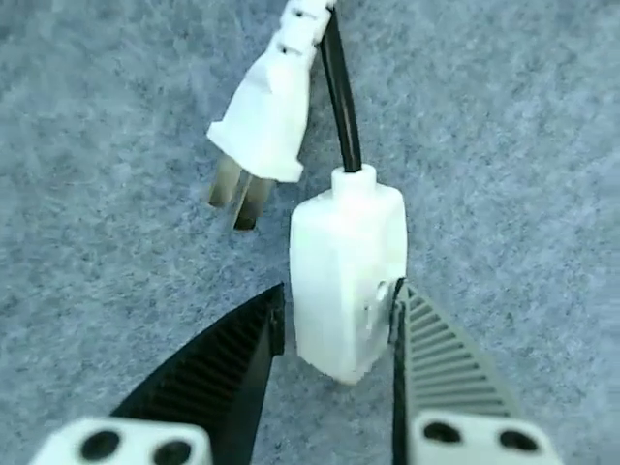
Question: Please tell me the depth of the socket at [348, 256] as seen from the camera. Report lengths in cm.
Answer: 10.8

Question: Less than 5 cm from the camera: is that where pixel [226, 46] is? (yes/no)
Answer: No.

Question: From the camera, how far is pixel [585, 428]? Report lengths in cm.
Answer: 20.0

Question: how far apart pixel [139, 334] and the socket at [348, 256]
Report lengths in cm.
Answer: 6.7

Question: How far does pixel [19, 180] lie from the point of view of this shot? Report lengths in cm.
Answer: 10.2

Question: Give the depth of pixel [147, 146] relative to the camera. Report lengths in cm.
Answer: 10.5

